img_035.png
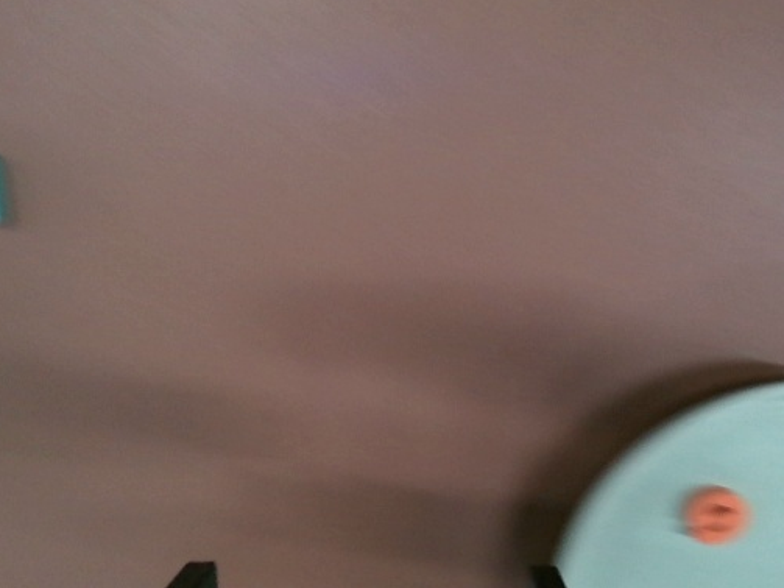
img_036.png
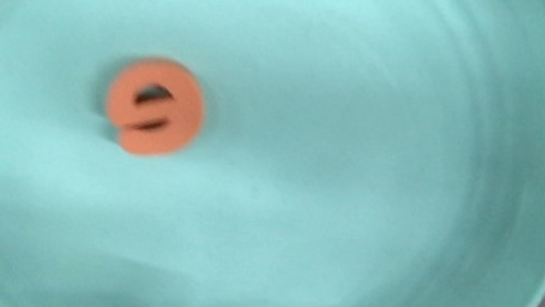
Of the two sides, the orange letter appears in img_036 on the left.
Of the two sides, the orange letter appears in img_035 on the right.
